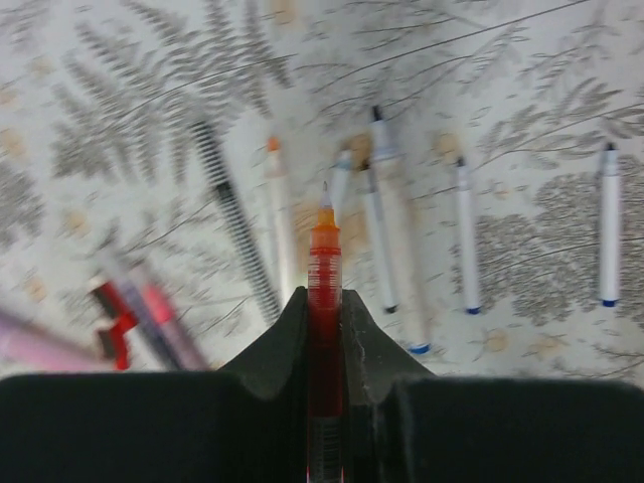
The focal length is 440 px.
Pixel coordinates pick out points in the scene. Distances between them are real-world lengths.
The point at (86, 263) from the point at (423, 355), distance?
22.1 centimetres

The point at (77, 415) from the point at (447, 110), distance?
21.8 centimetres

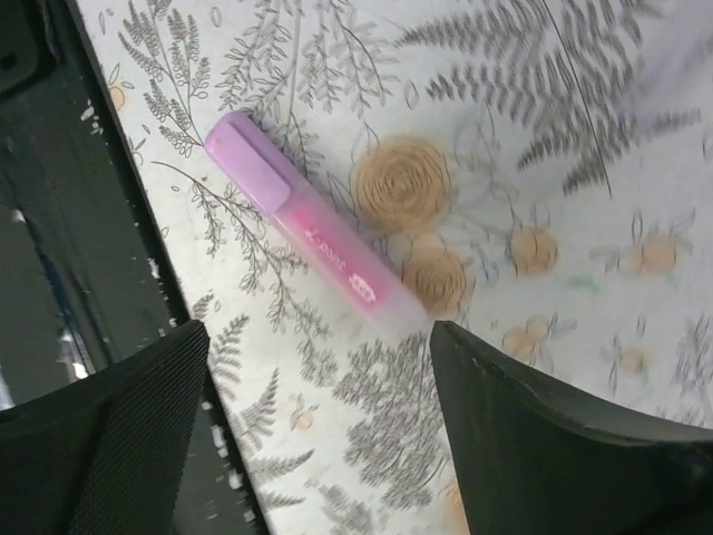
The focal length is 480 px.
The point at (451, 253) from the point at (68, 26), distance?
20.2 centimetres

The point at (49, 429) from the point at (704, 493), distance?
7.9 centimetres

